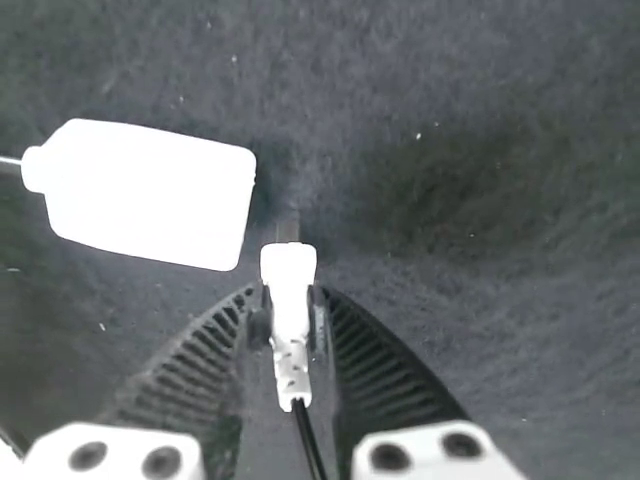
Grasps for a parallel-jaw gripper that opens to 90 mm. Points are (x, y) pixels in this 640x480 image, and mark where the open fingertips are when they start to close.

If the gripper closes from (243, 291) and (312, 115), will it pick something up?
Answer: No

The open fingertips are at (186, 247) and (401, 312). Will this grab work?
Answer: No

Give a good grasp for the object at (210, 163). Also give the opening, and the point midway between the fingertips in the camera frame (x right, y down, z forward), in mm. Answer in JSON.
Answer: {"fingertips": [[152, 268], [173, 71]], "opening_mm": 64, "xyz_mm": [-41, -12, 121]}

